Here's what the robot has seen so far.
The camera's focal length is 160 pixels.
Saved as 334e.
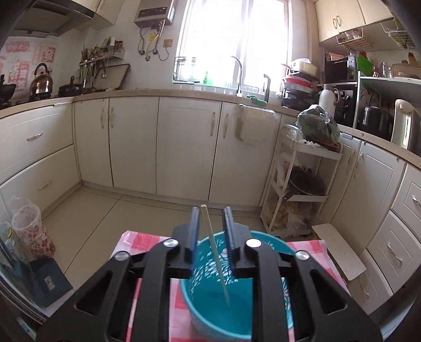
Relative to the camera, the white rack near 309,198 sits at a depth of 0.797 metres.
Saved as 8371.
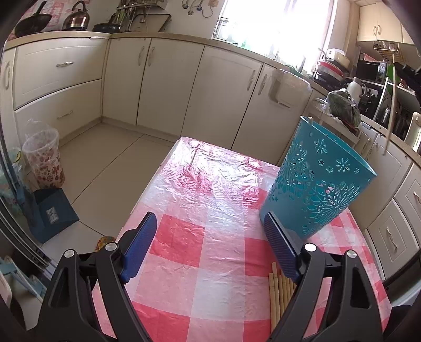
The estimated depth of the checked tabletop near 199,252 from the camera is 0.166 metres.
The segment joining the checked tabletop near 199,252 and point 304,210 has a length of 0.131 metres.
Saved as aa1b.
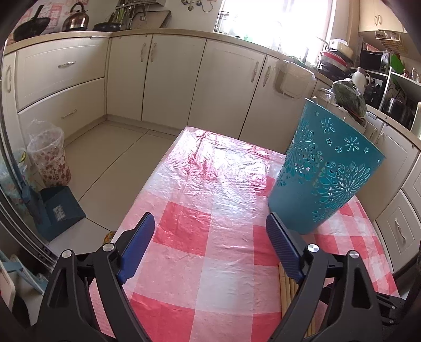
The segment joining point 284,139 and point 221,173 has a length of 0.948 metres.
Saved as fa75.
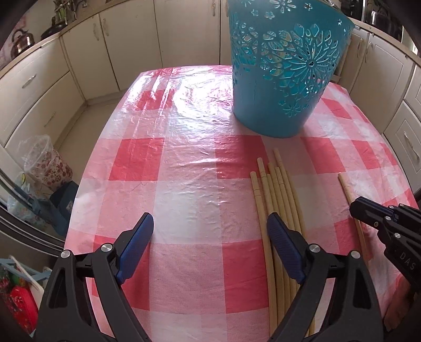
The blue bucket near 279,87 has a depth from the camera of 0.121 metres.
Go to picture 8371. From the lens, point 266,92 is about 0.875 metres away.
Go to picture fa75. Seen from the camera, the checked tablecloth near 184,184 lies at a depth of 0.142 metres.
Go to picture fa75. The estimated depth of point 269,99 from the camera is 0.138 metres.
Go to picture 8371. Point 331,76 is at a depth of 0.876 metres.
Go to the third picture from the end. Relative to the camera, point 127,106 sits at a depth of 1.036 metres.
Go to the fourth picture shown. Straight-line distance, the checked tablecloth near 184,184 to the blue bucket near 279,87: 0.123 metres.
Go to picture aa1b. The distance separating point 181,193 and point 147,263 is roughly 0.100 metres.
